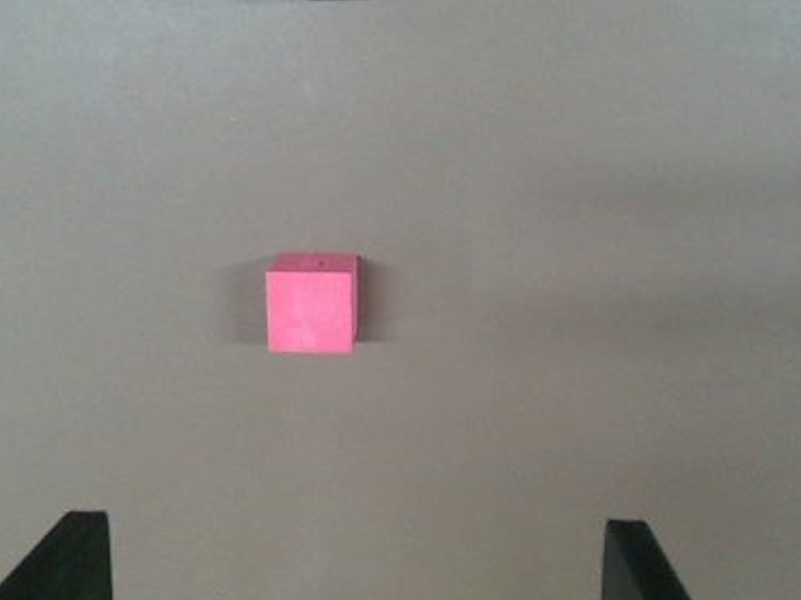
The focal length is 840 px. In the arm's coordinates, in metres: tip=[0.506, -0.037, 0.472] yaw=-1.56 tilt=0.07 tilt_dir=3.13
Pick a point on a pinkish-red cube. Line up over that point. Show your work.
Pinkish-red cube: pixel (311, 303)
Going straight down, the gripper lands at: (398, 231)
Gap right in the image ≈ -0.060 m
Gap up in the image ≈ -0.041 m
Image right, in the arm's axes = (cos(yaw), sin(yaw)) = (cos(-1.56), sin(-1.56)) = (0.011, -1.000)
Image up, in the arm's axes = (-sin(yaw), cos(yaw)) = (1.000, 0.011)
Move = gap right × image right + gap up × image up = -0.060 × (0.011, -1.000) + (-0.041) × (1.000, 0.011) = (-0.042, 0.060) m
New position = tip + move = (0.506, -0.037) + (-0.042, 0.060) = (0.464, 0.023) m
Length of the move = √((-0.042)² + 0.060²) = 0.073 m
Lined up already (within 0.02 m)? 0.073 ≥ 0.02, so no
